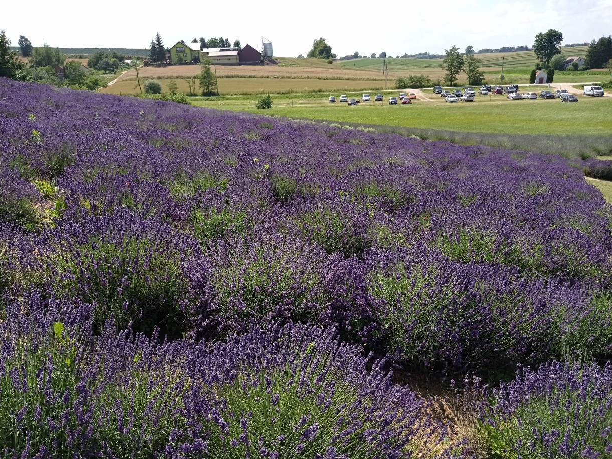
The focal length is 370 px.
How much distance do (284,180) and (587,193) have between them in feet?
21.0

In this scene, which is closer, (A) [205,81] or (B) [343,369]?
(B) [343,369]

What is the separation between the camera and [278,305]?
2.46 m

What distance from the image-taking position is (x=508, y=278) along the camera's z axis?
3046 millimetres

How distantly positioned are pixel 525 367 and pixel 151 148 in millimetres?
5216

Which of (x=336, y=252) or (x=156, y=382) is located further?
(x=336, y=252)

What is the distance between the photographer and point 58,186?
397cm

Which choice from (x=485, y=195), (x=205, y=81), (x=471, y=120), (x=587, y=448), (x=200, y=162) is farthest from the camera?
(x=205, y=81)

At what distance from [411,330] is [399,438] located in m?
1.01

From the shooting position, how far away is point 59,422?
1353 mm

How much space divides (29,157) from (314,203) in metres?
3.56

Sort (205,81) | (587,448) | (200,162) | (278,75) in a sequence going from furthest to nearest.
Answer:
(278,75) > (205,81) > (200,162) > (587,448)

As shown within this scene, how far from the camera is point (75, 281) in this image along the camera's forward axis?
233 centimetres

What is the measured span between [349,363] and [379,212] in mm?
2629

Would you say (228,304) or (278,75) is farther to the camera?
(278,75)

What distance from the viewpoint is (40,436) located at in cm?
139

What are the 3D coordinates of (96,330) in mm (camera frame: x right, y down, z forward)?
(-1361, 653, 2376)

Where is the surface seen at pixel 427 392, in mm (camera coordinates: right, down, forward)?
(863, 1159, 2606)

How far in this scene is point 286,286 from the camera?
105 inches

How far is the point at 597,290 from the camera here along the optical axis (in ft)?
10.5

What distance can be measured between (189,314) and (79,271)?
77 cm

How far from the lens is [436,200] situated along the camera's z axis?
4884 millimetres

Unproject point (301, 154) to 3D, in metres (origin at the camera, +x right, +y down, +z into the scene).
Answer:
(-0.08, -1.47, 7.16)
